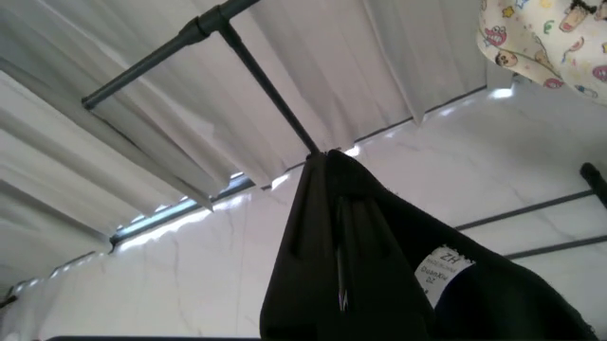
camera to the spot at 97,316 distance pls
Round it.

1.99 meters

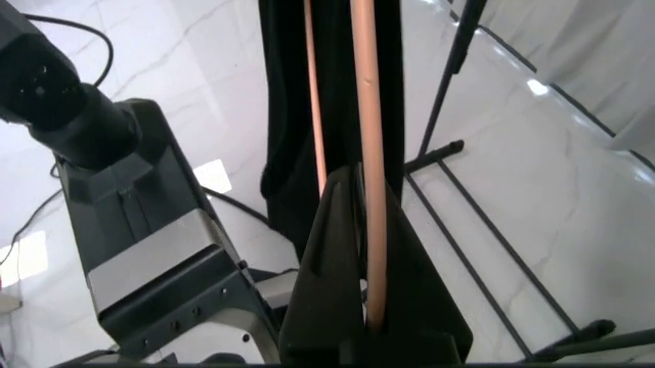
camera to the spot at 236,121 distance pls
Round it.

1.40 meters

